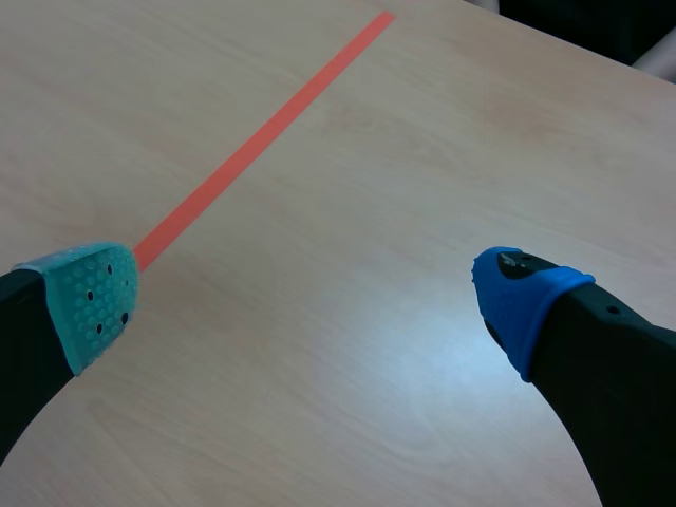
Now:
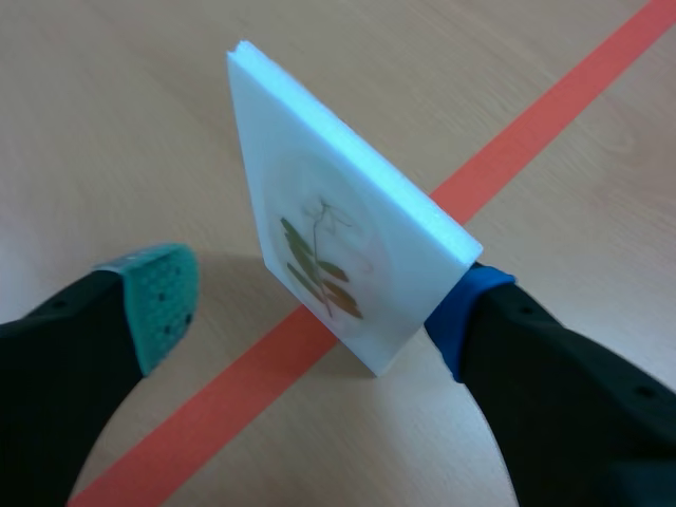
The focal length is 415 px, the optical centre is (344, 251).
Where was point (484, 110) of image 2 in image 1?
[266, 104]
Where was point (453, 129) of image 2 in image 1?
[250, 116]
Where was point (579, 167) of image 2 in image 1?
[315, 122]
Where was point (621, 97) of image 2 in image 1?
[337, 87]
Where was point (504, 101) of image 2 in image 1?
[276, 99]
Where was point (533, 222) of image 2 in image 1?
[293, 149]
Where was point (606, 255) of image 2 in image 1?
[329, 156]
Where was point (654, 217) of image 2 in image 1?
[352, 137]
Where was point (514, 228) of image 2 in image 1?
[284, 153]
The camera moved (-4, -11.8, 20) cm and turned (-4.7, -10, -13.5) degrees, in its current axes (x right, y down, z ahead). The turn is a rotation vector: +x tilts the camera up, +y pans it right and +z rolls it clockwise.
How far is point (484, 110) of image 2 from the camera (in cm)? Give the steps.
Match in image 1: (266, 104)
Lens distortion: small
Corrected for the turn = (266, 104) rotated by (4.7, 10, 13.5) degrees = (379, 60)
Shift in x = 379 - 484 = -105 px
Pixels from centre = 379 - 344 = 35 px
Depth = (focal length * move right - pixels from centre * move ahead) / shift = (415 * (-4) - 35 * 20) / (-105) = (-1660 - 700) / (-105) = -2360 / (-105) = 22.5 cm
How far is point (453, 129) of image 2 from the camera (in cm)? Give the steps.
Match in image 1: (250, 116)
Lens distortion: small
Corrected for the turn = (250, 116) rotated by (4.7, 10, 13.5) degrees = (360, 70)
Shift in x = 360 - 453 = -93 px
Pixels from centre = 360 - 344 = 16 px
Depth = (focal length * move right - pixels from centre * move ahead) / shift = (415 * (-4) - 16 * 20) / (-93) = (-1660 - 320) / (-93) = -1980 / (-93) = 21.3 cm
